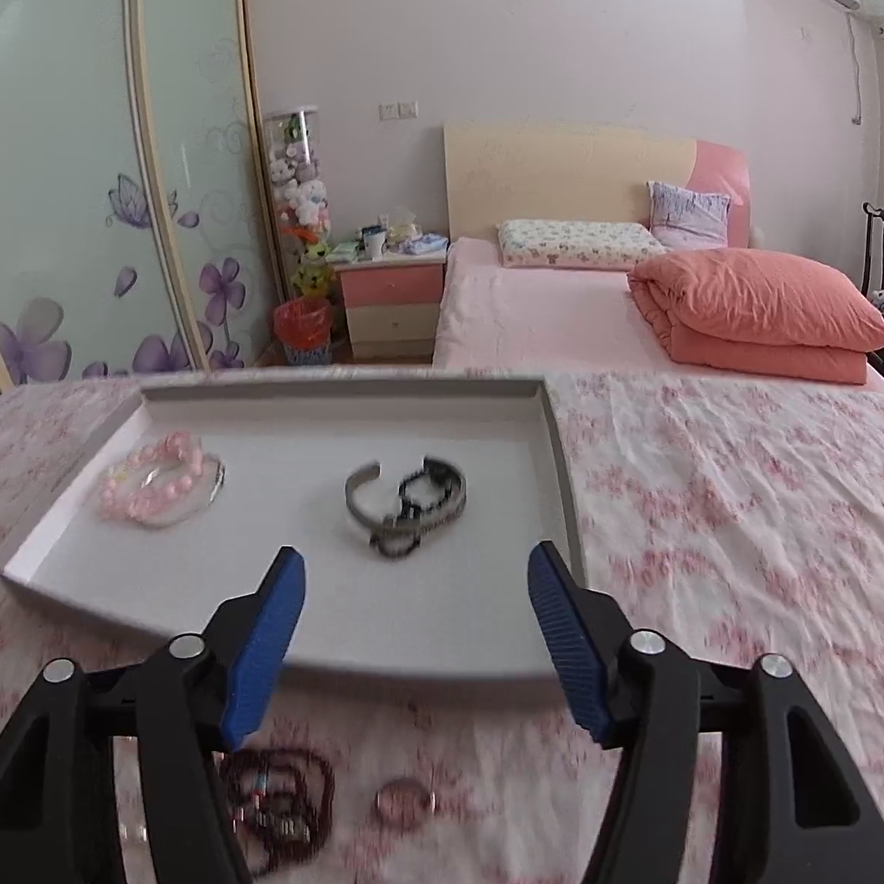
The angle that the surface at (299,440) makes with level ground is 3°.
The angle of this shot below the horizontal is 36°.
